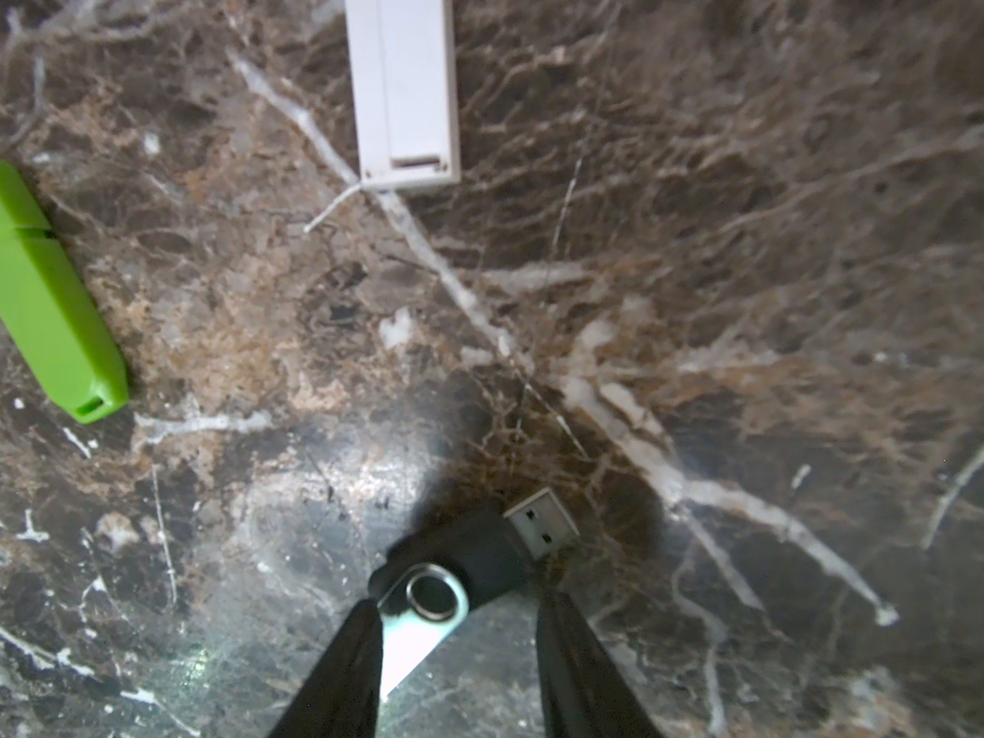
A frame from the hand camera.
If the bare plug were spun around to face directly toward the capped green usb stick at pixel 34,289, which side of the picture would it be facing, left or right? left
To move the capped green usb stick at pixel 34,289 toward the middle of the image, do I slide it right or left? right
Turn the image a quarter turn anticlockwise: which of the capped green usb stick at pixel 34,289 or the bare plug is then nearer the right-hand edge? the bare plug
